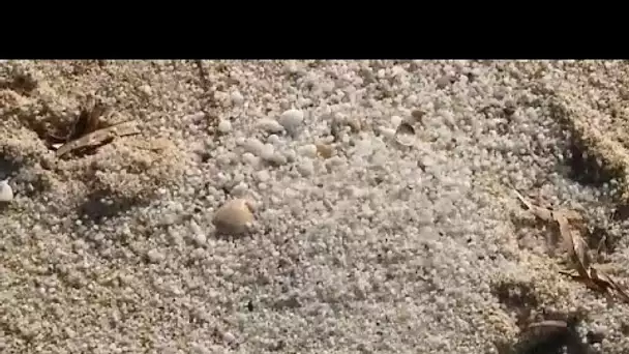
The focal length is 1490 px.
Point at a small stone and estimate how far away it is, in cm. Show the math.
Position in the image: (234, 217)
Edge pixels: (216, 227), (250, 207)
Span in the image = sqrt((250 - 216)^2 + (227 - 207)^2) = 39 px
Actual span: about 1.2 cm
Depth = focal length * actual span / span in the image = 1490 * 1.2 / 39 = 45.8 cm
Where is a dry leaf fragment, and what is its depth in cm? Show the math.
Position in the image: (99, 137)
Edge pixels: (56, 152), (136, 125)
Span in the image = sqrt((136 - 56)^2 + (152 - 125)^2) = 84 px
Actual span: about 2.6 cm
Depth = focal length * actual span / span in the image = 1490 * 2.6 / 84 = 46.1 cm
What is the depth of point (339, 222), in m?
0.45
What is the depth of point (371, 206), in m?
0.45
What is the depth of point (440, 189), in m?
0.46
